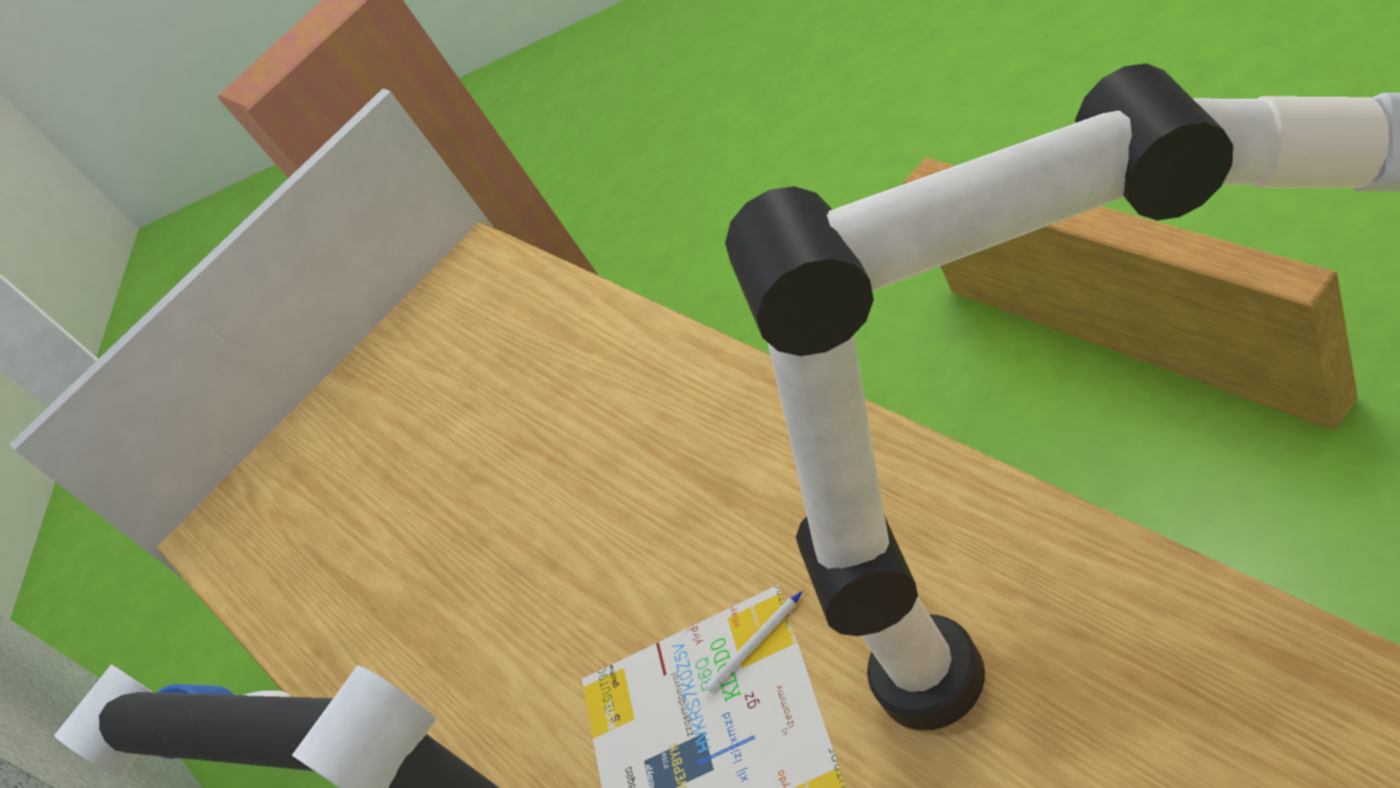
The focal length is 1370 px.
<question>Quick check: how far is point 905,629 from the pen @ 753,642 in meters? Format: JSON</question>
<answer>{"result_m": 0.23}</answer>
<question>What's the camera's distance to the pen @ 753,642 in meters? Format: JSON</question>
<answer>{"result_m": 1.26}</answer>
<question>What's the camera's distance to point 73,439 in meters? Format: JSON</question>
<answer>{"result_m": 1.66}</answer>
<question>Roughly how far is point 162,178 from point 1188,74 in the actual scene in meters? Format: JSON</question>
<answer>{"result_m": 3.20}</answer>
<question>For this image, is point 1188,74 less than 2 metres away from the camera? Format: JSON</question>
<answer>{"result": false}</answer>
